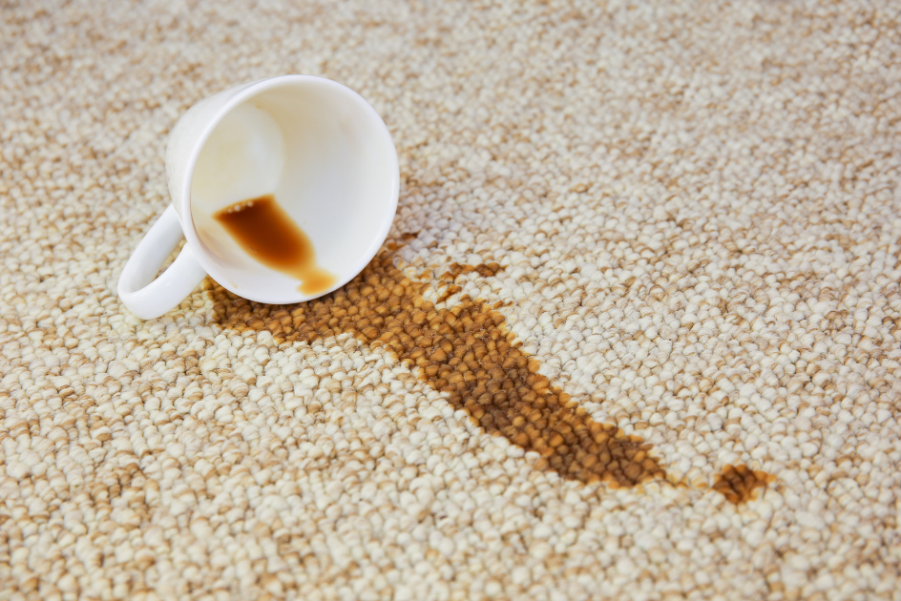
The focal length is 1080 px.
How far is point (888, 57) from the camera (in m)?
0.503
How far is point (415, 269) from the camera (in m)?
0.426
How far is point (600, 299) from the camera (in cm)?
41.0
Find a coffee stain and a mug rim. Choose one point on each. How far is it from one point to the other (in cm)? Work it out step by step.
Coffee stain: pixel (456, 363), depth: about 39.1 cm
Mug rim: pixel (204, 137), depth: about 35.9 cm
Difference in the image plane: about 11.4 cm
Depth difference = 39.1 - 35.9 = 3.2 cm
Straight-line distance = sqrt(difference in the image plane^2 + depth difference^2) = sqrt(11.4^2 + 3.2^2) = 11.8 cm
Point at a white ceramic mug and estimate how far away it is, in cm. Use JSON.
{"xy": [279, 163], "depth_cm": 41.8}
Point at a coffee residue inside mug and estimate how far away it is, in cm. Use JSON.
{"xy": [275, 240], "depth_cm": 41.0}
